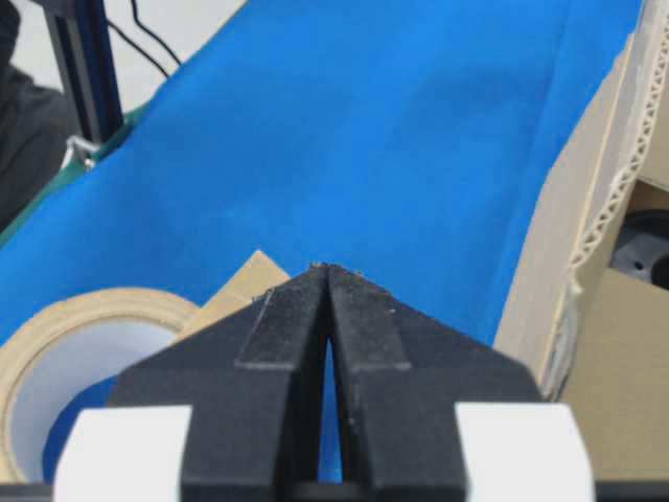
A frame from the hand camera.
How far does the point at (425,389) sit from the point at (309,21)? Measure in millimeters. 359 mm
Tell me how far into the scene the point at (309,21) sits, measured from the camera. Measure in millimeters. 410 mm
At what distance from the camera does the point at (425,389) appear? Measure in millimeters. 90 mm
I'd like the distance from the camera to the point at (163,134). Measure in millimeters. 349 mm
